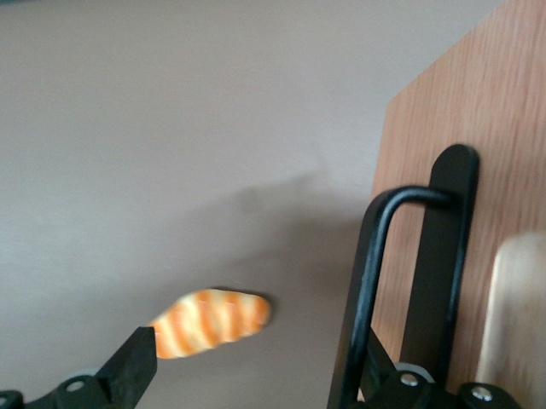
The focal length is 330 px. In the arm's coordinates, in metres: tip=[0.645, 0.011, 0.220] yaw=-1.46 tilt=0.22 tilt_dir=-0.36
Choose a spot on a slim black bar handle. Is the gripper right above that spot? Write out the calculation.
Slim black bar handle: at (366, 274)
Where the gripper would land: (244, 261)
Error right in the picture: about 0.041 m
Error up in the picture: about 0.027 m (as if seen from straight overhead; perspective puts the point's pixel below the landing spot)
Picture right, in the arm's axes = (cos(yaw), sin(yaw)) = (cos(-1.46), sin(-1.46)) = (0.111, -0.994)
Picture up, in the arm's axes = (-sin(yaw), cos(yaw)) = (0.994, 0.111)
Move = error right * picture right + error up * picture up = 0.041 * (0.111, -0.994) + 0.027 * (0.994, 0.111) = (0.031, -0.038) m
Target = tip + move = (0.645, 0.011) + (0.031, -0.038) = (0.676, -0.027) m
Distance to move = sqrt(0.031^2 + (-0.038)^2) = 0.049 m
Lined up (within 0.02 m)? 0.049 >= 0.02, so no
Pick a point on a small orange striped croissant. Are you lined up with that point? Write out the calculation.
Small orange striped croissant: at (209, 321)
Where the gripper would land: (244, 261)
Error right in the picture: about -0.036 m
Error up in the picture: about -0.055 m
Picture right, in the arm's axes = (cos(yaw), sin(yaw)) = (cos(-1.46), sin(-1.46)) = (0.111, -0.994)
Picture up, in the arm's axes = (-sin(yaw), cos(yaw)) = (0.994, 0.111)
Move = error right * picture right + error up * picture up = -0.036 * (0.111, -0.994) + (-0.055) * (0.994, 0.111) = (-0.059, 0.030) m
Target = tip + move = (0.645, 0.011) + (-0.059, 0.030) = (0.586, 0.041) m
Distance to move = sqrt((-0.059)^2 + 0.030^2) = 0.066 m
Lined up (within 0.02 m)? 0.066 >= 0.02, so no
